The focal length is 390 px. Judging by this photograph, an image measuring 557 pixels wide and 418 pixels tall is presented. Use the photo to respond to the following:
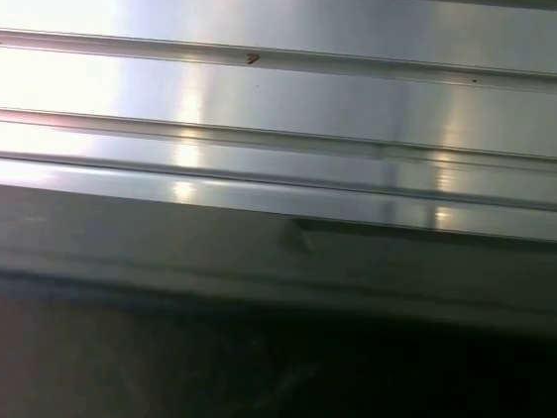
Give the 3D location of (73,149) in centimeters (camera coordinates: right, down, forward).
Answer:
(-11.5, -3.4, 21.9)

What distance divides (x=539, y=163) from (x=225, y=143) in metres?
0.17

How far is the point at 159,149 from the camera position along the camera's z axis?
0.22 meters

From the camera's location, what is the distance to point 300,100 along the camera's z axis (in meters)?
0.20

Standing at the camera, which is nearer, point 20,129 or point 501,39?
point 501,39

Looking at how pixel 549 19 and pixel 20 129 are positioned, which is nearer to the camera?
pixel 549 19

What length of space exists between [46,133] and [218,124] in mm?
100

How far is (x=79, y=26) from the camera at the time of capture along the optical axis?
20.0cm

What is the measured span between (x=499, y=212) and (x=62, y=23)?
0.814ft

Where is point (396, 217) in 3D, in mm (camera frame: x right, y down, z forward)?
(63, 5, 209)

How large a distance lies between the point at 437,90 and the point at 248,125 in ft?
0.33

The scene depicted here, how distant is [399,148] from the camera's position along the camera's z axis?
208 mm

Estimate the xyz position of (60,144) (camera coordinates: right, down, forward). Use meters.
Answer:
(-0.123, -0.037, 0.219)

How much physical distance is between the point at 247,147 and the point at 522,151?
0.14 meters

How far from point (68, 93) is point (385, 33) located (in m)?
0.17

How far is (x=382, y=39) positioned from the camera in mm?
193

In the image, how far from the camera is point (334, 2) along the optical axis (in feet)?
0.64

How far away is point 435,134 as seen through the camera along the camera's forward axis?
0.668ft

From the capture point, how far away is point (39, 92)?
21.0 centimetres

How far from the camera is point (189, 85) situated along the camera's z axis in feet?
0.68
